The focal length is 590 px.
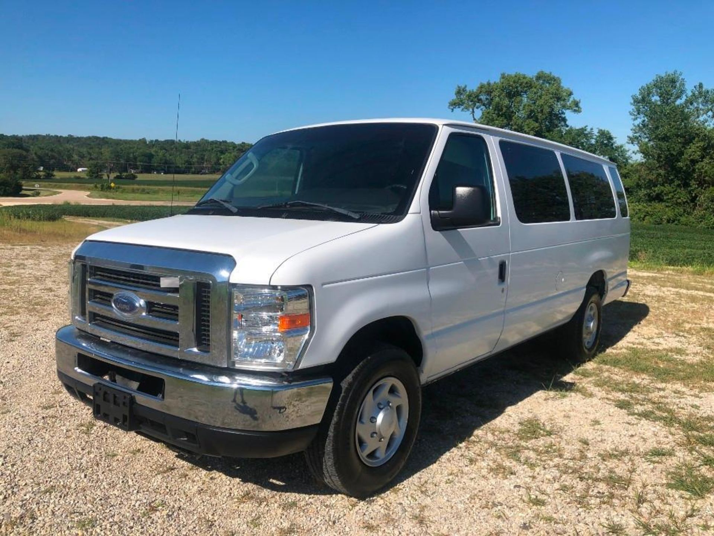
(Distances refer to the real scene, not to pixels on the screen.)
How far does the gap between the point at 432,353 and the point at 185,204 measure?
377 centimetres

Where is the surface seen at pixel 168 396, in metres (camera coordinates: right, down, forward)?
(-0.92, 0.62, 2.88)

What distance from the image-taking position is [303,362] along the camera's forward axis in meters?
2.79

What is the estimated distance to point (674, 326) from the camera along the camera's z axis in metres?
8.16

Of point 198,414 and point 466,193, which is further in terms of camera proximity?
point 466,193

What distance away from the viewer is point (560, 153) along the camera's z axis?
218 inches

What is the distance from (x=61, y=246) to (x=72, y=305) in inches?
613

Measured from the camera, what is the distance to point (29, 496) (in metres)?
3.22

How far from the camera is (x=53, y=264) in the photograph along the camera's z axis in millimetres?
12836

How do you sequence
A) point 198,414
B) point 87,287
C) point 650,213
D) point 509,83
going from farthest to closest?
1. point 509,83
2. point 650,213
3. point 87,287
4. point 198,414

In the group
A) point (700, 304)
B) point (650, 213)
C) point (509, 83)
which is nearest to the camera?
point (700, 304)

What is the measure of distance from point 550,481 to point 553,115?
2614 inches

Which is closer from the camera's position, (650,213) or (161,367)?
(161,367)

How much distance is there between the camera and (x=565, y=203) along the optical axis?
17.4ft

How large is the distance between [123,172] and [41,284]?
3062 millimetres

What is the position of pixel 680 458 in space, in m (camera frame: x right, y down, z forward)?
(2.17, 1.27, 3.95)

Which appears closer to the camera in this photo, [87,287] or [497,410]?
[87,287]

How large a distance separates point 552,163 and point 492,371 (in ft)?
6.90

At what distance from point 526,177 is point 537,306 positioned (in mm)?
1054

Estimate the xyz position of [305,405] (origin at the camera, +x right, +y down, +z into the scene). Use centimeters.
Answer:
(-25, 66, 283)

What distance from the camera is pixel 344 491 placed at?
10.5ft

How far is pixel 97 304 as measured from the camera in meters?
3.29

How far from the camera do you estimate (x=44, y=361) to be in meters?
5.60
